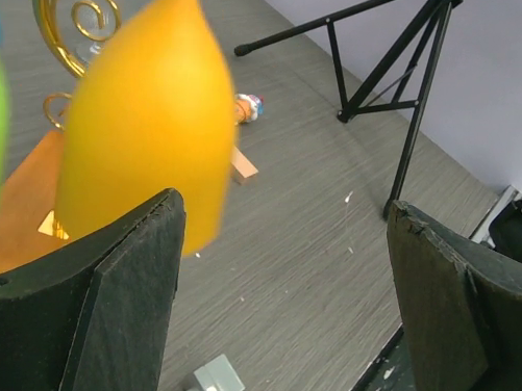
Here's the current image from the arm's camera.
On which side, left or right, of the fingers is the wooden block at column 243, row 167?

left

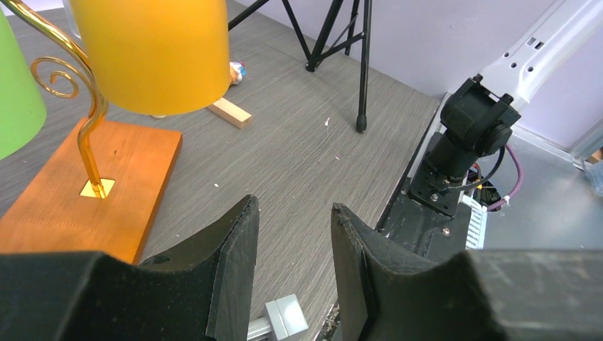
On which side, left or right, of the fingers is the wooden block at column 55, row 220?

left

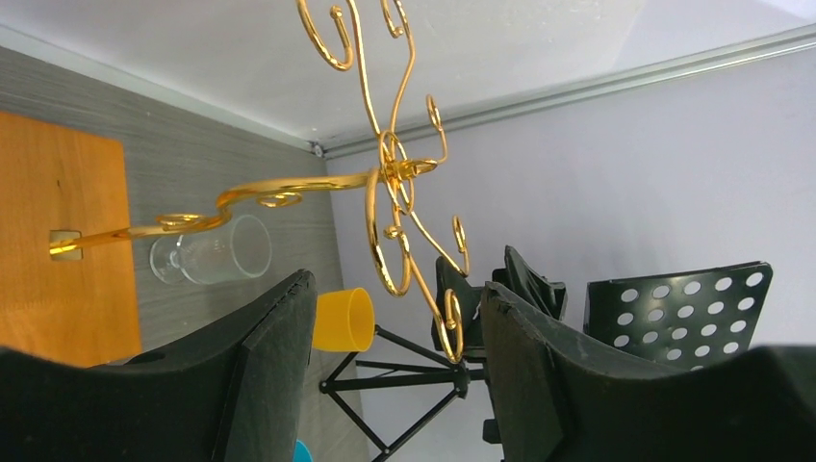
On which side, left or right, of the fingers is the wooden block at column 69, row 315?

left

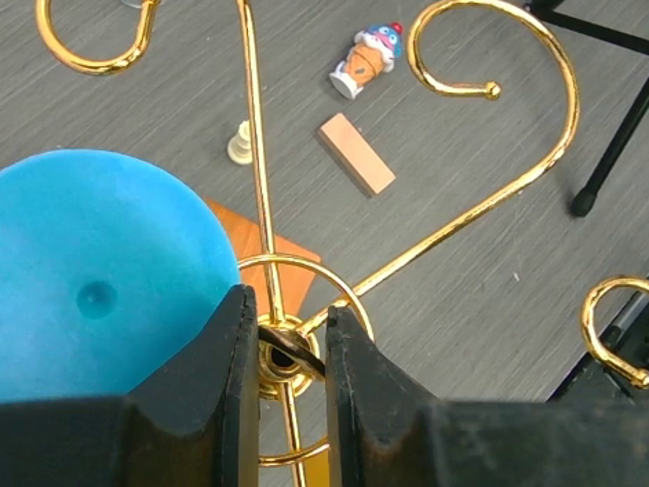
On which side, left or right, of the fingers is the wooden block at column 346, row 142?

right

